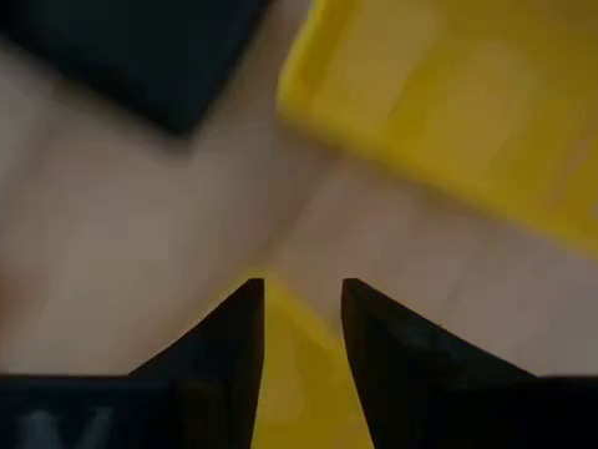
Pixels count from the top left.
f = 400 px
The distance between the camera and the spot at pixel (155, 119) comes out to 20.6 centimeters.
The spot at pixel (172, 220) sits 21.6 centimeters from the camera.
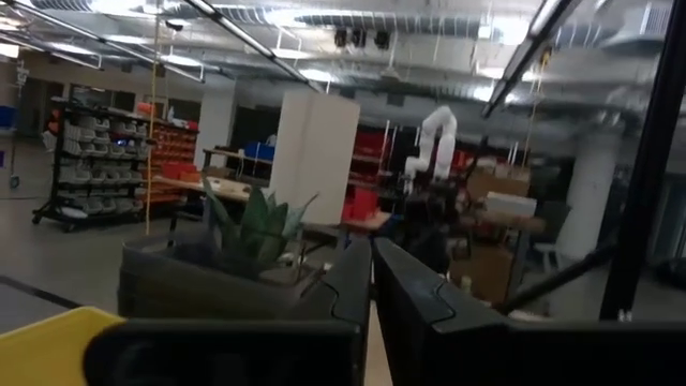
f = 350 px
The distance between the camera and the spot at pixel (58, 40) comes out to 487.2 centimeters.
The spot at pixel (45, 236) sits 331.1 centimeters from the camera.
